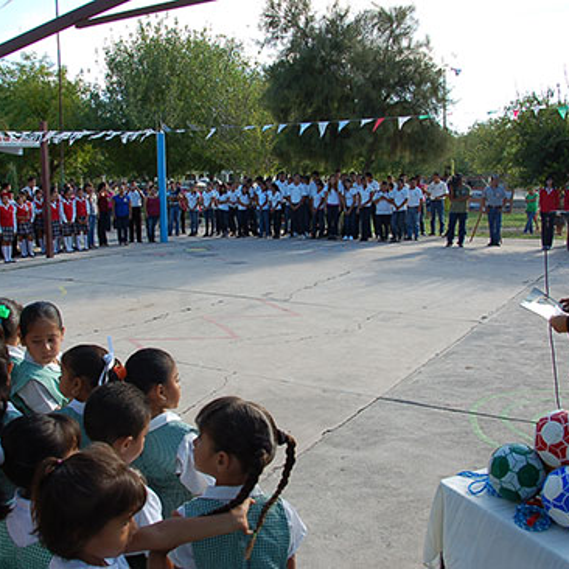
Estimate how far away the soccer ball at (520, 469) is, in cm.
229.5
